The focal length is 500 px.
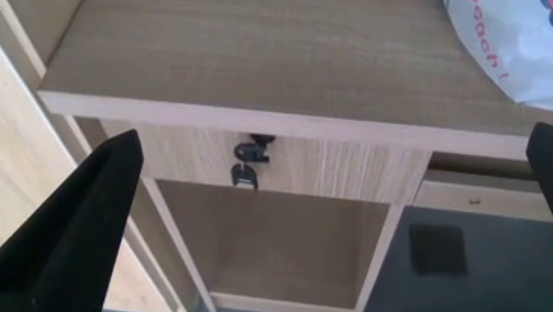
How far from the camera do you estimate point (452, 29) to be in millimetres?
432

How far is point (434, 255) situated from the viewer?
1064 mm

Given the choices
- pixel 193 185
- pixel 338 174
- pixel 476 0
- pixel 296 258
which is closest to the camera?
pixel 476 0

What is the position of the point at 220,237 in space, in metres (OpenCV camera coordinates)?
(-0.105, 0.155, 0.946)

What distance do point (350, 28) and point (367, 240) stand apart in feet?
1.365

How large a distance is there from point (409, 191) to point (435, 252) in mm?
648

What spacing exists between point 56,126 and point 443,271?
33.39 inches

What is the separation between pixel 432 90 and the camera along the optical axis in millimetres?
393

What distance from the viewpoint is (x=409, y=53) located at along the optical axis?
1.367ft

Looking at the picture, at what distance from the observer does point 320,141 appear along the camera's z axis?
43.4 centimetres

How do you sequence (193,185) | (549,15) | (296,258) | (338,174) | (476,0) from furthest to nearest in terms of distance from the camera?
1. (296,258)
2. (193,185)
3. (338,174)
4. (476,0)
5. (549,15)

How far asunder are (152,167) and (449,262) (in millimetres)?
766

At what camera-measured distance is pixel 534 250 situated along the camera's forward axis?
1.066 meters

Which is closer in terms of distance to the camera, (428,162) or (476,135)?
(476,135)

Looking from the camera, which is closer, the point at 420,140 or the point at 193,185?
the point at 420,140

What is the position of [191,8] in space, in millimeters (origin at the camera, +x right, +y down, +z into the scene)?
(-76, -132, 453)

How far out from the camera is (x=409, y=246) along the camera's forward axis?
107.7 centimetres

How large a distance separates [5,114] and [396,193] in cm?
36.7

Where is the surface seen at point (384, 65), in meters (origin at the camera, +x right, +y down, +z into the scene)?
(0.088, -0.073, 0.409)

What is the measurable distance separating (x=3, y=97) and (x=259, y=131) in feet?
0.726

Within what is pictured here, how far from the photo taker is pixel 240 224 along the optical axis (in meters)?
0.994

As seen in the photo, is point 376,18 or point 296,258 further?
point 296,258

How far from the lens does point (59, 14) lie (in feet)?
1.418
